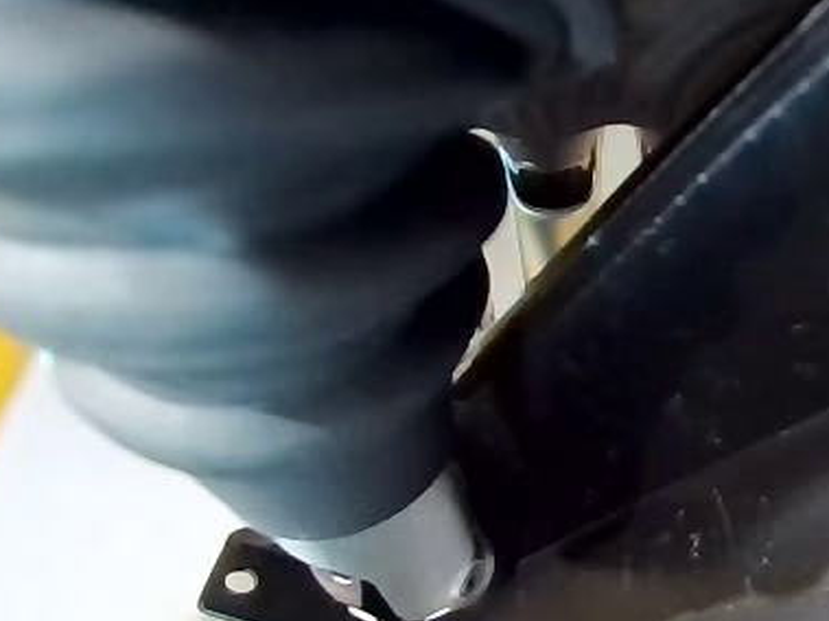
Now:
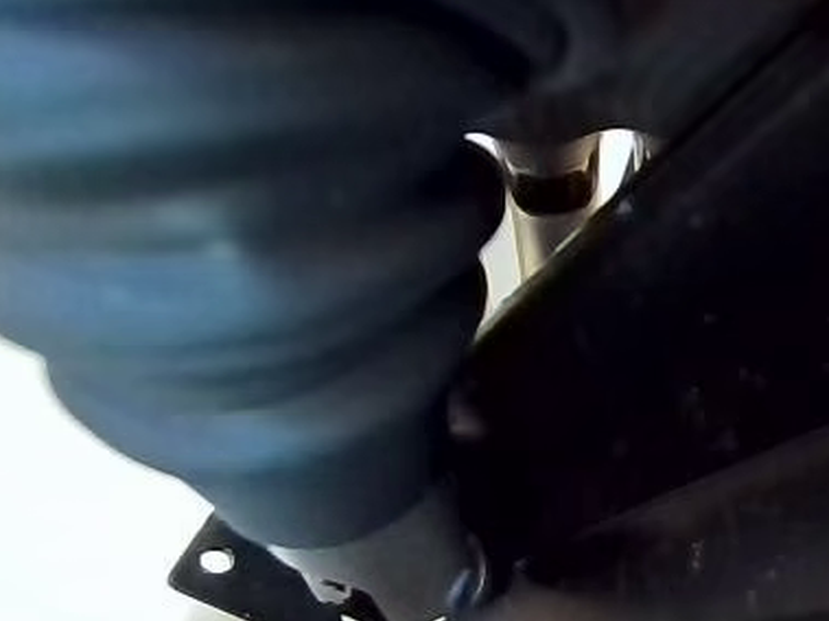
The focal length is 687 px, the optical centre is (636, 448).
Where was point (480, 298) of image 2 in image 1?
on the gripper
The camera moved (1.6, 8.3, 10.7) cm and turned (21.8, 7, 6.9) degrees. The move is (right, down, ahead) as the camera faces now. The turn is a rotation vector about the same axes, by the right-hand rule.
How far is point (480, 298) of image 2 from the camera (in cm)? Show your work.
In image 1: it moves with the camera, so can't triangulate
Depth by eye ≈ 7.4 cm
